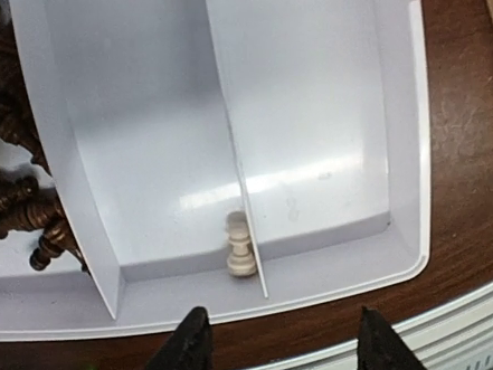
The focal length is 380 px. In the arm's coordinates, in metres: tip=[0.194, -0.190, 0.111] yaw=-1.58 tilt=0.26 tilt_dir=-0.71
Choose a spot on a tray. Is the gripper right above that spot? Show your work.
Tray: pixel (316, 54)
Where the gripper would land: (253, 191)
Offset right in the image ≈ 0.031 m
Offset up in the image ≈ 0.068 m
Image right, in the arm's axes = (cos(yaw), sin(yaw)) = (cos(-1.58), sin(-1.58)) = (-0.009, -1.000)
Image up, in the arm's axes = (-sin(yaw), cos(yaw)) = (1.000, -0.009)
Move = offset right × image right + offset up × image up = 0.031 × (-0.009, -1.000) + 0.068 × (1.000, -0.009) = (0.068, -0.032) m
Target = tip + move = (0.194, -0.190) + (0.068, -0.032) = (0.262, -0.222) m
Distance to move = √(0.068² + (-0.032)²) = 0.075 m
Lined up (within 0.02 m)? 0.075 ≥ 0.02, so no
